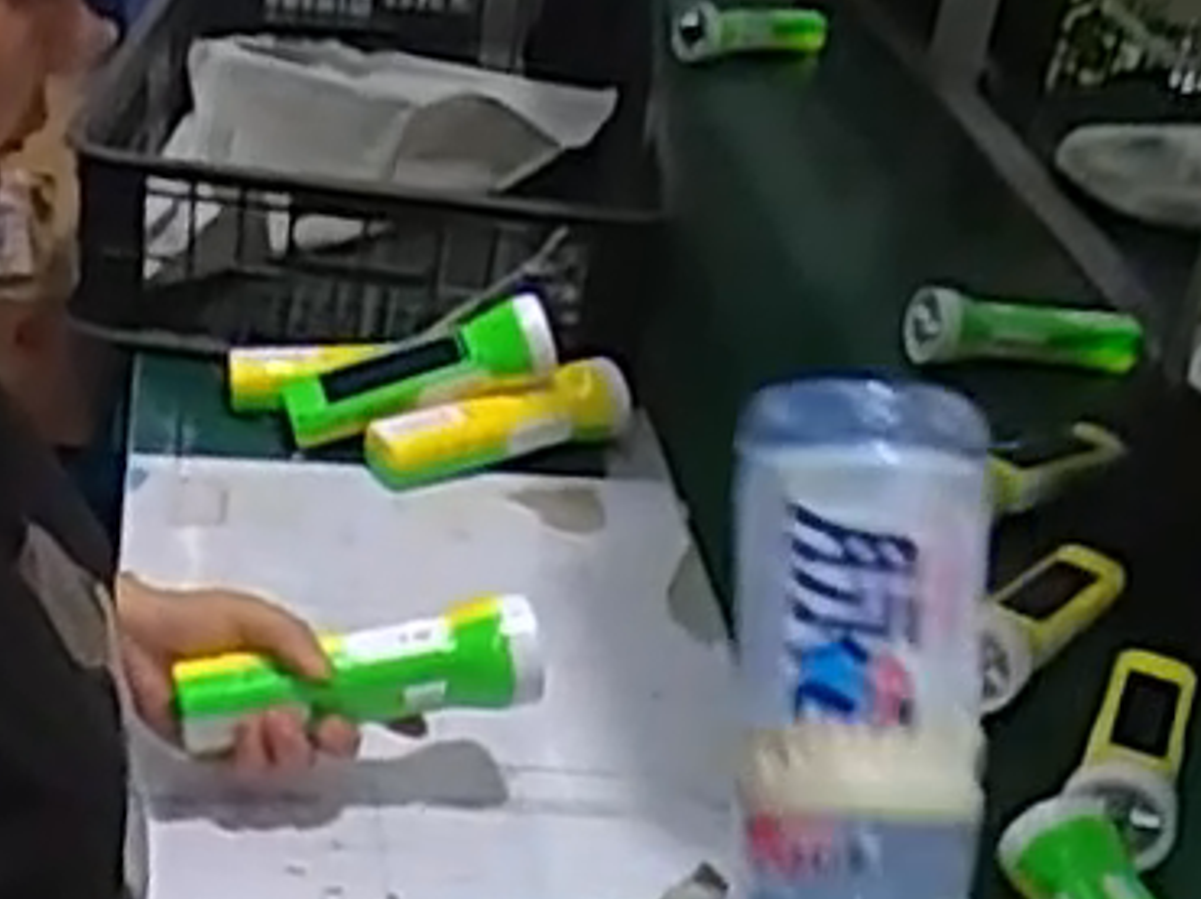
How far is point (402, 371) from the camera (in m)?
1.24
